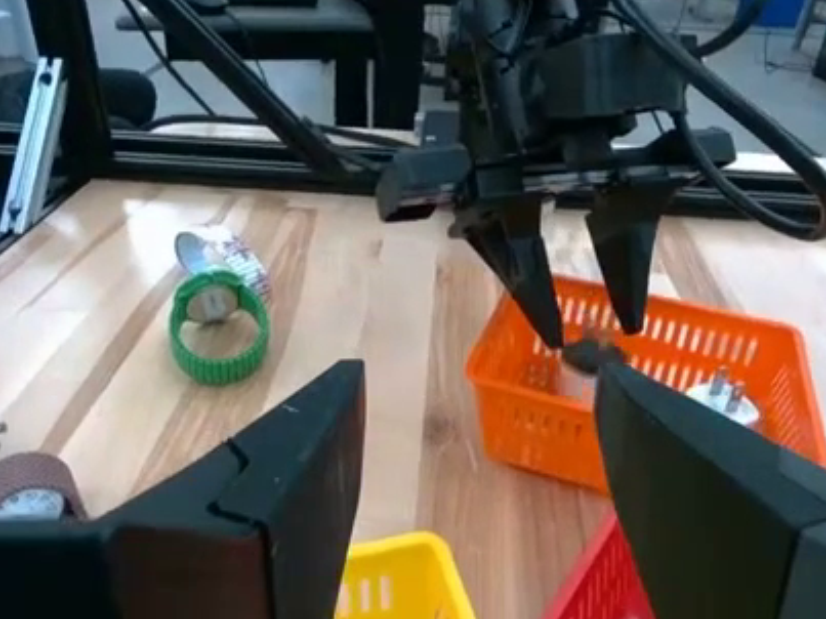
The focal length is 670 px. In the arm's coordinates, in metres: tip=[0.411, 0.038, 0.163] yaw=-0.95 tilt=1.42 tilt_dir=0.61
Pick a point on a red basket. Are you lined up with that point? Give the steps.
Red basket: pixel (597, 611)
Going straight down, the gripper lands: below the image
Gap right in the image ≈ 0.055 m
Gap up in the image ≈ 0.055 m
Image right, in the arm's axes = (cos(yaw), sin(yaw)) = (cos(-0.95), sin(-0.95)) = (0.582, -0.813)
Image up, in the arm's axes = (-sin(yaw), cos(yaw)) = (0.813, 0.582)
Move = gap right × image right + gap up × image up = 0.055 × (0.582, -0.813) + 0.055 × (0.813, 0.582) = (0.077, -0.013) m
New position = tip + move = (0.411, 0.038) + (0.077, -0.013) = (0.488, 0.025) m
Length of the move = √(0.077² + (-0.013)²) = 0.078 m
Lined up (within 0.02 m)? 0.078 ≥ 0.02, so no
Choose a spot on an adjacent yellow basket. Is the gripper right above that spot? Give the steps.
Adjacent yellow basket: pixel (402, 603)
Going straight down, the gripper lands: below the image
Gap right in the image ≈ -0.011 m
Gap up in the image ≈ 0.058 m
Image right, in the arm's axes = (cos(yaw), sin(yaw)) = (cos(-0.95), sin(-0.95)) = (0.582, -0.813)
Image up, in the arm's axes = (-sin(yaw), cos(yaw)) = (0.813, 0.582)
Move = gap right × image right + gap up × image up = -0.011 × (0.582, -0.813) + 0.058 × (0.813, 0.582) = (0.041, 0.043) m
New position = tip + move = (0.411, 0.038) + (0.041, 0.043) = (0.452, 0.081) m
Length of the move = √(0.041² + 0.043²) = 0.059 m
Lined up (within 0.02 m)? 0.059 ≥ 0.02, so no
